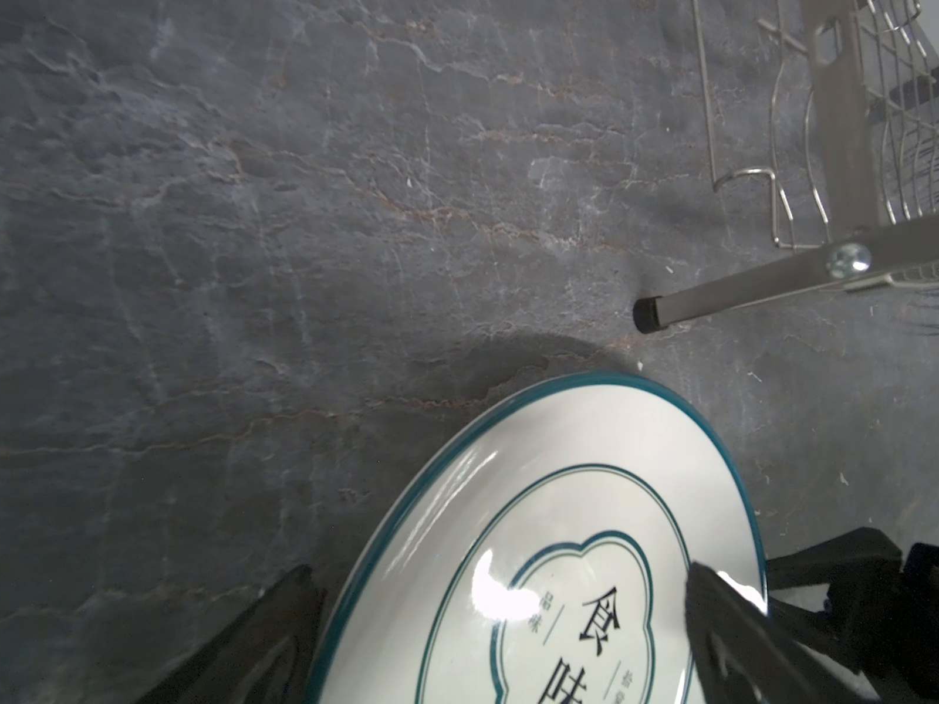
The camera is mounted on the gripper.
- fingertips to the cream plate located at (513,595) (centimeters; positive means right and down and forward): 0, 4, 2
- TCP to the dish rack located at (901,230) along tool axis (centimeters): 5
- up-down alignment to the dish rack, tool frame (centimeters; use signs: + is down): -7
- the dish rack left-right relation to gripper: right
